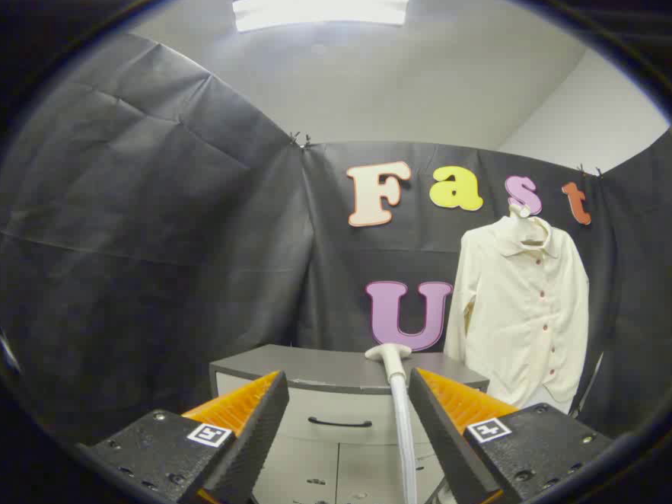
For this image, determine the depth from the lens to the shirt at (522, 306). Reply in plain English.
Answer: Looks like 46.9 cm.
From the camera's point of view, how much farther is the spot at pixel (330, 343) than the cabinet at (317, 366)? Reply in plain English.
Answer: Around 39.3 cm deeper.
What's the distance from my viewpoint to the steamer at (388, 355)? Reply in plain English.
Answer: It's 42.8 cm away.
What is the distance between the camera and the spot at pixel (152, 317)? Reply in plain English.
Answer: Depth: 47.0 cm.
